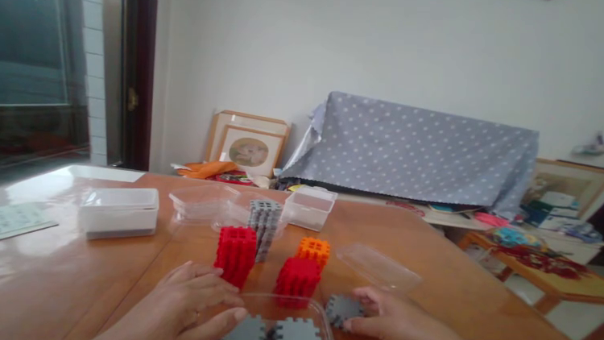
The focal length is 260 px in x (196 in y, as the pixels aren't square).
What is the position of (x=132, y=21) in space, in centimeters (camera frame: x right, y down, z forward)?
(-78.4, -90.2, 117.3)

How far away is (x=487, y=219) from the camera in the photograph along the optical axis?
5.811ft

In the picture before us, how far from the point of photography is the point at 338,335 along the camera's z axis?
38.0 cm

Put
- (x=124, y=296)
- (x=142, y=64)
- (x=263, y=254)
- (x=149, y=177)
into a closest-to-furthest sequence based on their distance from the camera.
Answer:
1. (x=124, y=296)
2. (x=263, y=254)
3. (x=149, y=177)
4. (x=142, y=64)

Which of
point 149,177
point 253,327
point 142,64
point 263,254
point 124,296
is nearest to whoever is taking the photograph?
point 253,327

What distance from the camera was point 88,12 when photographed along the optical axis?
1.139m

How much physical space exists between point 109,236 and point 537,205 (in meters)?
2.764

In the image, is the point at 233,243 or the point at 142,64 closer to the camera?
the point at 233,243

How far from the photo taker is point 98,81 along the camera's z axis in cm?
130.6

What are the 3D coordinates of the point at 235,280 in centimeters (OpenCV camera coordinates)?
(-10.4, 22.5, 38.1)

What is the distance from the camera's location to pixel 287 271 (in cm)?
38.6

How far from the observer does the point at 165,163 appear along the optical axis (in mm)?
1829

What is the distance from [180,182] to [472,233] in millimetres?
1711

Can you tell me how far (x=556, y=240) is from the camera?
1785mm

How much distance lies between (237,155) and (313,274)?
1420mm

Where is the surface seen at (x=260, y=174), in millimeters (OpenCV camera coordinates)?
(-271, 36, 1609)

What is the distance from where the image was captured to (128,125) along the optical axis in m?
1.368

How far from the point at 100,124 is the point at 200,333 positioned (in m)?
1.633

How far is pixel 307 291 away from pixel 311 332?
0.073m

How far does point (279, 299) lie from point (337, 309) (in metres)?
0.091

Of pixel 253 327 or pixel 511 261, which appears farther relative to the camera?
pixel 511 261

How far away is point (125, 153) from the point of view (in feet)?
4.702
